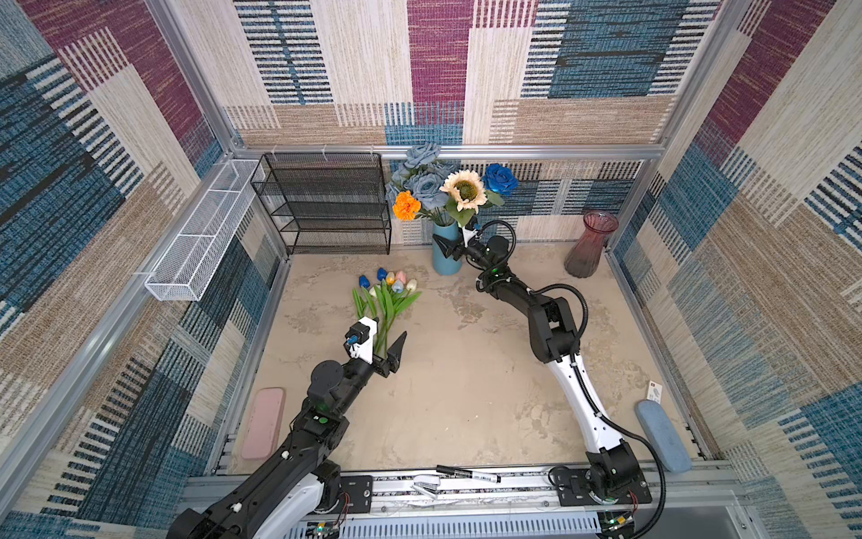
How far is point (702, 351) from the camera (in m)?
0.859
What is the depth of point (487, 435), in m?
0.829
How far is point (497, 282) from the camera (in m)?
0.929
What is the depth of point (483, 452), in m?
0.806
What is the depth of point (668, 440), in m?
0.789
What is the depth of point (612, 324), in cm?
103.5
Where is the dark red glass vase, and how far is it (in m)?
(583, 260), 1.061 m
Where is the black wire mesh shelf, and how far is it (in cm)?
(327, 202), 113.0 cm
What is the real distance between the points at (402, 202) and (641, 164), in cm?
76.1
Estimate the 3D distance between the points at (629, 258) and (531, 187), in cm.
43.2
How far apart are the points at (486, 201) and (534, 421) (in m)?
0.555
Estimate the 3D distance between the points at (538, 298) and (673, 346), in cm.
48.6
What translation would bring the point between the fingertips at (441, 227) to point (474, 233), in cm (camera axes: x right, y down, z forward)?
9.0, 3.1, -9.6
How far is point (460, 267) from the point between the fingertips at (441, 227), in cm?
18.4
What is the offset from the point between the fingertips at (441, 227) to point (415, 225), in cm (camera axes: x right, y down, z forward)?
-8.8, -3.3, 17.2
